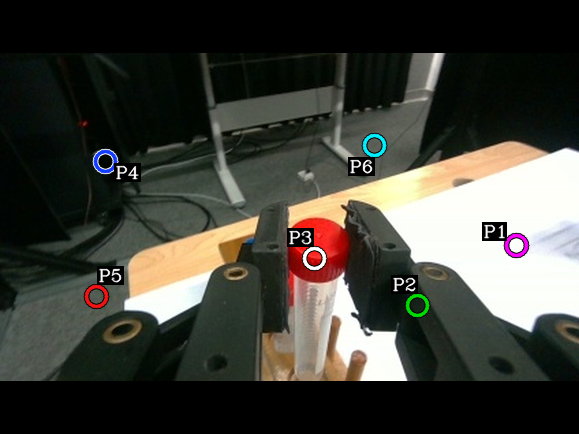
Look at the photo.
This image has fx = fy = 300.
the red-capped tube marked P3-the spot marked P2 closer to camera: the spot marked P2
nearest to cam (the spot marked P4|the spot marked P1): the spot marked P1
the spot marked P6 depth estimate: 194.5 cm
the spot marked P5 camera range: 105.9 cm
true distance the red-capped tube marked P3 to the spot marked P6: 200.1 cm
